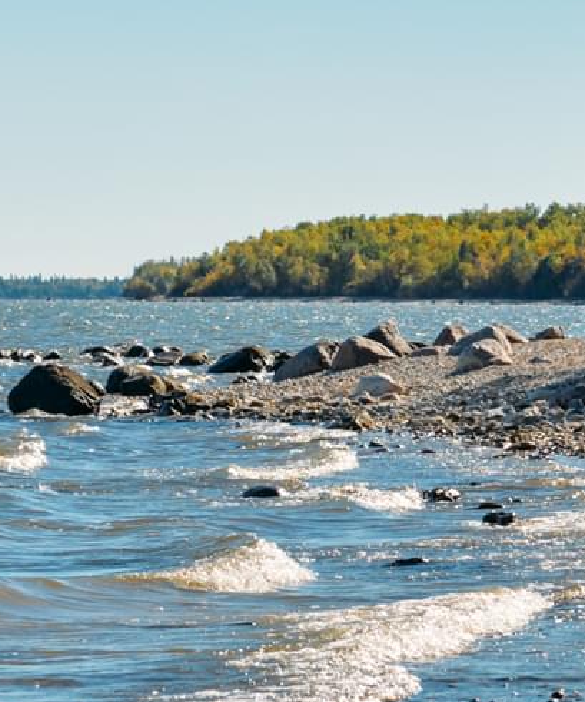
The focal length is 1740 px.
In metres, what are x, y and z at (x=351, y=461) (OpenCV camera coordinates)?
(0.99, 1.85, 29.27)

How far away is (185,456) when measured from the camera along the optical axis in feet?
102

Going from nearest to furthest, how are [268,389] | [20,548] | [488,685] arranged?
[488,685] < [20,548] < [268,389]

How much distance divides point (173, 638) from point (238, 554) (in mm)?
4016

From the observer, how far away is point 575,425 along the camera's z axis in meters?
33.0

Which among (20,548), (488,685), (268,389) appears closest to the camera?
(488,685)

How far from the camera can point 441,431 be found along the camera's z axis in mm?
34410

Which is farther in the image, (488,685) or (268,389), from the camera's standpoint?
(268,389)

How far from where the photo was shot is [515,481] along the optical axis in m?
25.3

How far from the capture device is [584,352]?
44.4 m

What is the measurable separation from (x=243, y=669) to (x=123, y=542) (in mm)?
7673

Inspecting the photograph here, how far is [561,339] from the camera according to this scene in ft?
167

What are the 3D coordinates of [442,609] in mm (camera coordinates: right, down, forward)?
(1277, 2195, 14668)

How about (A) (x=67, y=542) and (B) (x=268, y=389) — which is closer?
(A) (x=67, y=542)

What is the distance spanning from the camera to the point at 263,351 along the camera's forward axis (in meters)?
60.8

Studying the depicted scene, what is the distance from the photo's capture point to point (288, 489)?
24.8m

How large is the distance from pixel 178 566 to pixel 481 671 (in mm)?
5866

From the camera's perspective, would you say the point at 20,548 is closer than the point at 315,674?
No

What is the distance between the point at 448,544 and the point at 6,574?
489 centimetres

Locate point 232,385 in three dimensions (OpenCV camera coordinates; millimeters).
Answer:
(-1753, 1012, 50923)

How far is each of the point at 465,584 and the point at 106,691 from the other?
5.35m

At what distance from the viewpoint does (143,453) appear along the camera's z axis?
3170 cm

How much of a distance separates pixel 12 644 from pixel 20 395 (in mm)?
28799
